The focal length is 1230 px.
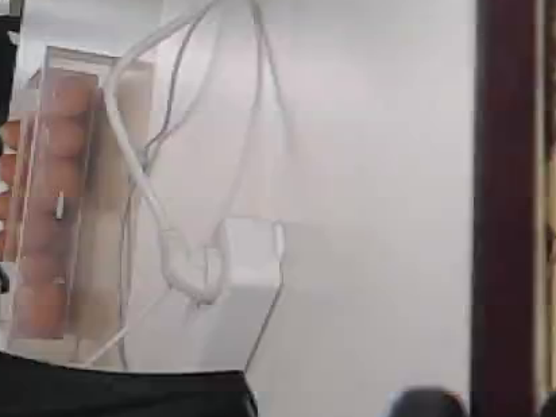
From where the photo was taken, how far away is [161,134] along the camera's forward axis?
110.8 cm

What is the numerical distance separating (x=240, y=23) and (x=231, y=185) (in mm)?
118

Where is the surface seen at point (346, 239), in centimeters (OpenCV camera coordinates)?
(3.5, 1.6, 64.4)

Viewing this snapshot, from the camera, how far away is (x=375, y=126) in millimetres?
623

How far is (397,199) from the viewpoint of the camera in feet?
1.920

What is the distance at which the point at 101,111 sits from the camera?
1.432m

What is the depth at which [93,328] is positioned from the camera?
1.339 m

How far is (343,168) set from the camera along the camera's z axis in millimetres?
661

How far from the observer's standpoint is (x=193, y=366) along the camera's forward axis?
0.782 m

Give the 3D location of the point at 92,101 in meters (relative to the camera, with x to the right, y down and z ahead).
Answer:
(-0.205, -0.121, 1.454)

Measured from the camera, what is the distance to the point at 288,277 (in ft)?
2.401

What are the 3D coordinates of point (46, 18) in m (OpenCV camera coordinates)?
(-0.362, -0.305, 2.067)

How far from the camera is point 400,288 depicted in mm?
569

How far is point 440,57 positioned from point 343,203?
12.6 cm

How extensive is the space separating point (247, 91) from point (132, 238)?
34.9cm

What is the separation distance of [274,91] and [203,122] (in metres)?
0.183

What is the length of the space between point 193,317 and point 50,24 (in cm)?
127.4
